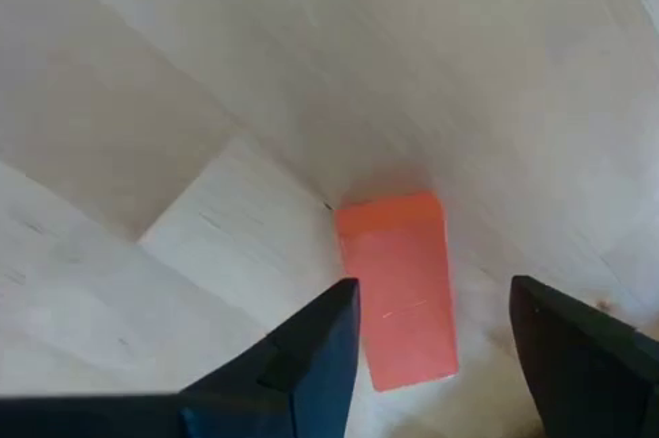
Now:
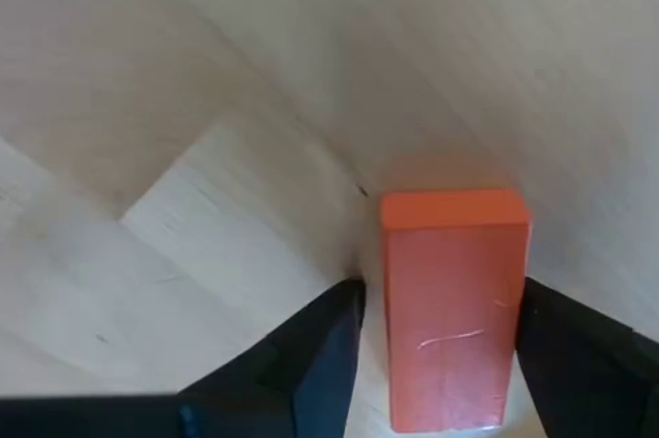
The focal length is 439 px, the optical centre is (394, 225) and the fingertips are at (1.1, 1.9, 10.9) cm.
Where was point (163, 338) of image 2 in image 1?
[174, 337]
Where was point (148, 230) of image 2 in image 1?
[161, 250]
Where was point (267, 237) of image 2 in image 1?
[256, 248]
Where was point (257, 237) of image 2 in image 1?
[248, 248]
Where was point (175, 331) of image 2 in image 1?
[184, 330]
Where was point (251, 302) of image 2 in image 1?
[247, 301]
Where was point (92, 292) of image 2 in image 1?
[115, 303]
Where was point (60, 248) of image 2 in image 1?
[89, 269]
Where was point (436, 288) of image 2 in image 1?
[386, 272]
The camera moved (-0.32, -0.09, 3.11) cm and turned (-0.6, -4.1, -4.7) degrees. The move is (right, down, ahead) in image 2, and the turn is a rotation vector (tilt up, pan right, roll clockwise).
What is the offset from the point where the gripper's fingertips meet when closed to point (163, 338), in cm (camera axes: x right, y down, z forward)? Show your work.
Match in image 1: (174, 337)
Lens distortion: small
Without the rotation = (174, 337) rotated by (0.6, 4.1, 4.7) degrees = (205, 312)
Disparity in x = 205 - 163 = 42 px
Pixels from centre = 205 - 394 = -189 px
Depth = (focal length * move right - pixels from centre * move ahead) / disparity = (439 * (-0.32) - (-189) * 3.11) / 42 = (-140.48 - (-587.79)) / 42 = 447.31 / 42 = 10.7 cm
Right of the camera = (x - centre x) * depth / focal length = (163 - 394) * 10.7 / 439 = -5.6 cm
Down from the camera = (y - centre y) * depth / focal length = (338 - 225) * 10.7 / 439 = 2.8 cm
Offset = (right, down, depth) - fingertips = (-5.6, 2.8, 10.7) - (1.1, 1.9, 10.9) = (-6.7, 0.9, -0.2) cm
Is that point where the fingertips would close? no
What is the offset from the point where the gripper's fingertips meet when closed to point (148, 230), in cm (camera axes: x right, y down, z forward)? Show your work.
Match in image 1: (161, 250)
Lens distortion: small
Without the rotation = (161, 250) rotated by (0.6, 4.1, 4.7) degrees = (199, 227)
Disparity in x = 199 - 148 = 51 px
Pixels from centre = 199 - 394 = -195 px
Depth = (focal length * move right - pixels from centre * move ahead) / disparity = (439 * (-0.32) - (-195) * 3.11) / 51 = (-140.48 - (-606.45)) / 51 = 465.97 / 51 = 9.1 cm
Right of the camera = (x - centre x) * depth / focal length = (148 - 394) * 9.1 / 439 = -5.1 cm
Down from the camera = (y - centre y) * depth / focal length = (230 - 225) * 9.1 / 439 = 0.1 cm
Offset = (right, down, depth) - fingertips = (-5.1, 0.1, 9.1) - (1.1, 1.9, 10.9) = (-6.2, -1.8, -1.8) cm
Is that point where the fingertips would close? no
